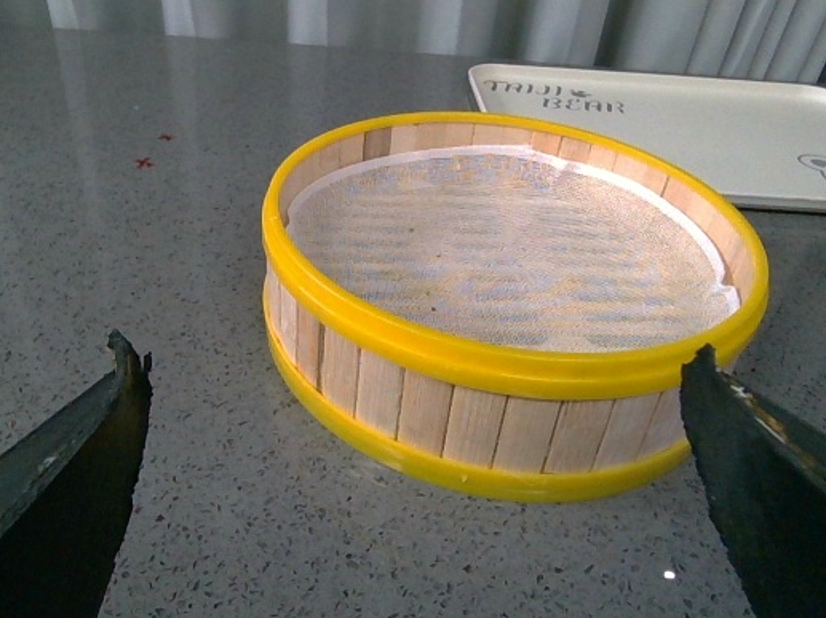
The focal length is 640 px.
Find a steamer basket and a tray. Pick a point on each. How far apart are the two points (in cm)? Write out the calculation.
Steamer basket: pixel (468, 415), depth ~ 21.5 cm
Tray: pixel (777, 144), depth ~ 55.9 cm
Offset across the image ~ 36.8 cm
Depth offset = 55.9 - 21.5 = 34.4 cm
Distance = sqrt(offset across the image**2 + depth offset**2) = sqrt(36.8**2 + 34.4**2) = 50.4 cm
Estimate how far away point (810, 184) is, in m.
0.49
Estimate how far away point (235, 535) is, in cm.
21.6
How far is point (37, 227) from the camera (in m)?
0.38
